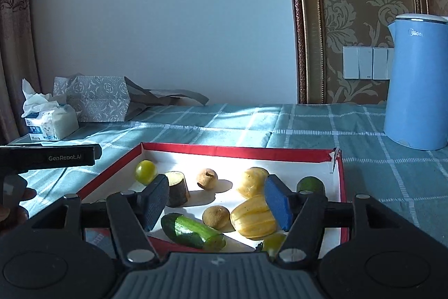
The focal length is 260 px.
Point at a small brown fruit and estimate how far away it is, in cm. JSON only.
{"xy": [206, 180], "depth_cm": 32.4}
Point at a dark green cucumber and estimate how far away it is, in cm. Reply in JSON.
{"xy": [184, 230], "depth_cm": 22.9}
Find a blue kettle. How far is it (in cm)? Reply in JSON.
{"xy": [424, 108], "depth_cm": 33.3}
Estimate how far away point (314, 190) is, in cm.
25.5
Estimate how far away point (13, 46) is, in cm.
90.7
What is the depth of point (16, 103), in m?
0.946
